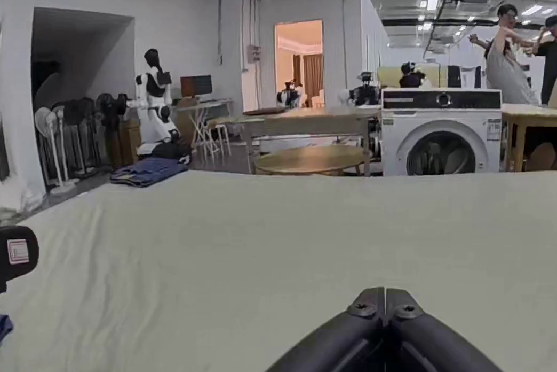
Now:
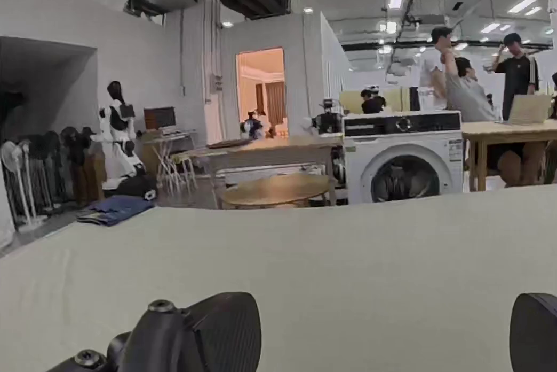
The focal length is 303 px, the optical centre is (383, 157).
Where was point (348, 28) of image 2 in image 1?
[388, 3]
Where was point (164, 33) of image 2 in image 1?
[202, 3]
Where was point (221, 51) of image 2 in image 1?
[259, 22]
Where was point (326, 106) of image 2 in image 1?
[364, 79]
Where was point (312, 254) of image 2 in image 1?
[345, 223]
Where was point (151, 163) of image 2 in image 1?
[186, 129]
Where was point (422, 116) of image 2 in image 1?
[462, 93]
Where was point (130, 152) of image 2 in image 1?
[166, 117]
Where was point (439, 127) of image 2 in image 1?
[478, 105]
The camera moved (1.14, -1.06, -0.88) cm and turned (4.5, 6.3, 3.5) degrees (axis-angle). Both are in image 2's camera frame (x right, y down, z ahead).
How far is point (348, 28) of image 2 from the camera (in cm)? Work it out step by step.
Same point in image 1: (388, 3)
Lens distortion: too large to triangulate
Depth ≈ 860.9 cm
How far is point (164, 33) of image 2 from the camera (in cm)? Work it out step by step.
Same point in image 1: (202, 3)
Lens distortion: too large to triangulate
Depth ≈ 483.1 cm
